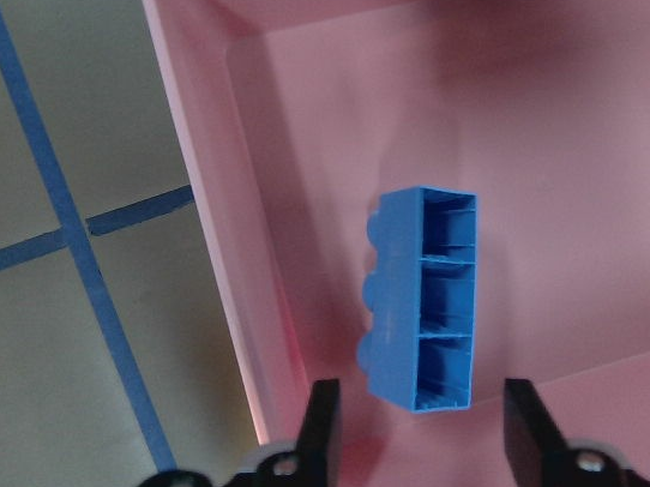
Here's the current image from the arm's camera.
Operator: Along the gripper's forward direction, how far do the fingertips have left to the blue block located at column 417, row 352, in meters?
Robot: 0.081 m.
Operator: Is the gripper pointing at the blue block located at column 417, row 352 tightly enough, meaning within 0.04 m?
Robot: Yes.
